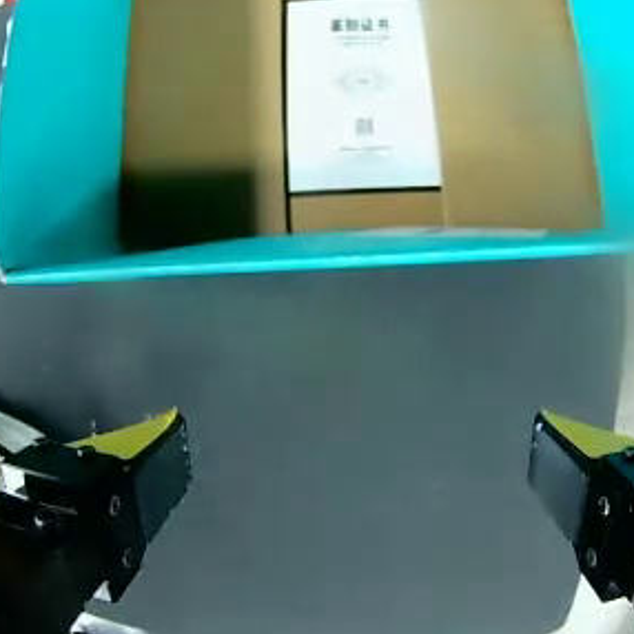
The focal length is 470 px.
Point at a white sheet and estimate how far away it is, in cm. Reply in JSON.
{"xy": [364, 98], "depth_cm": 34.6}
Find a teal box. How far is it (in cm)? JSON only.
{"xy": [49, 111], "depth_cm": 23.7}
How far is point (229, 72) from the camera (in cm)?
34.5
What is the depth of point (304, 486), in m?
0.350
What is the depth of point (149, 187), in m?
0.344
